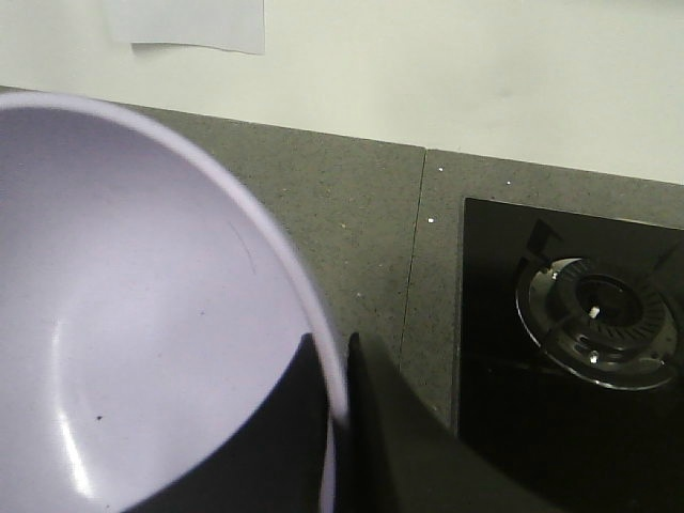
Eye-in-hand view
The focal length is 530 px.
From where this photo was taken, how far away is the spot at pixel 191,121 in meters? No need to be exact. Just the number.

0.81

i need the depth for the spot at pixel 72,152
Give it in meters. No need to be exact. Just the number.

0.14

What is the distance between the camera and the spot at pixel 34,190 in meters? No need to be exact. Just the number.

0.15

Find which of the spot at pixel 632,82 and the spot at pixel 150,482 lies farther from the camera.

spot at pixel 632,82

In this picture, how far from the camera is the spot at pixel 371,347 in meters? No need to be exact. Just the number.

0.11

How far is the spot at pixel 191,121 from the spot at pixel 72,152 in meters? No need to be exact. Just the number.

0.71

